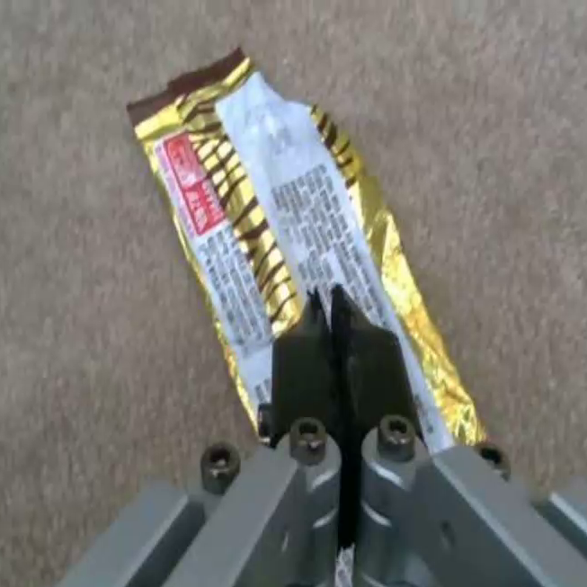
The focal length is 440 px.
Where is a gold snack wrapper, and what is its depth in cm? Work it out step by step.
Location: (282, 217)
Edge pixels: (209, 308), (396, 229)
Apparent span = √((396 − 209)² + (308 − 229)²) = 203 px
Actual span ≈ 7.4 cm
Depth = focal length × actual span ÷ apparent span = 440 × 7.4 ÷ 203 = 16.0 cm
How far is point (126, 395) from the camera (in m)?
0.161
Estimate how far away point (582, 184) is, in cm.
17.4
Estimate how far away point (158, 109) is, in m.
0.177
